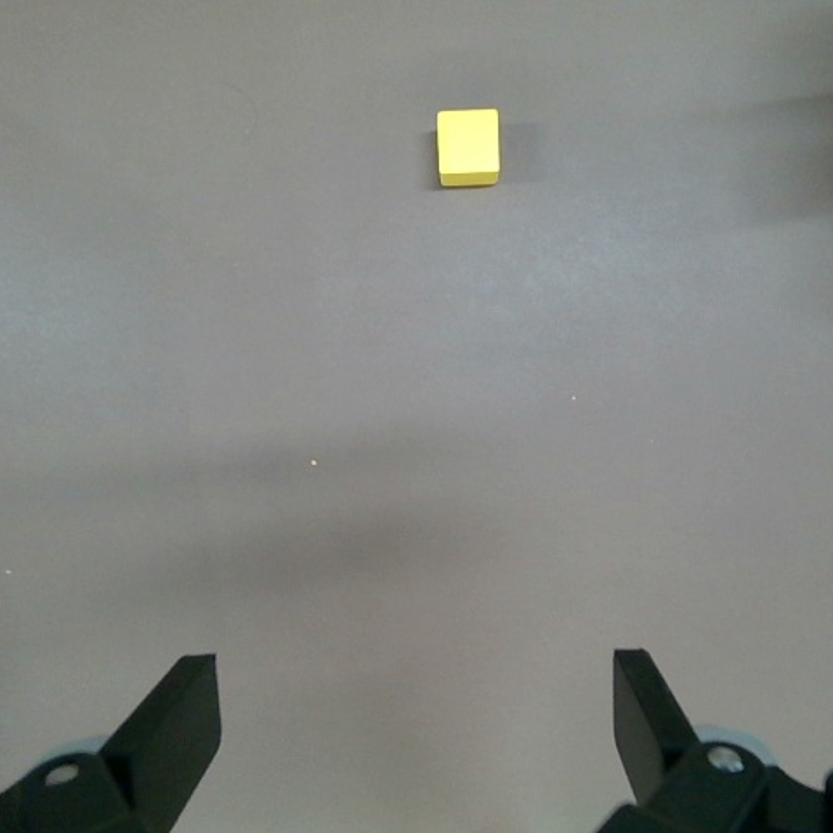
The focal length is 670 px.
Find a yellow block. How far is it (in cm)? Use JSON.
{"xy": [465, 131], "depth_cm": 54.0}
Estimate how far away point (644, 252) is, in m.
0.595
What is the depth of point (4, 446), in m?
0.622
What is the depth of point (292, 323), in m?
0.606
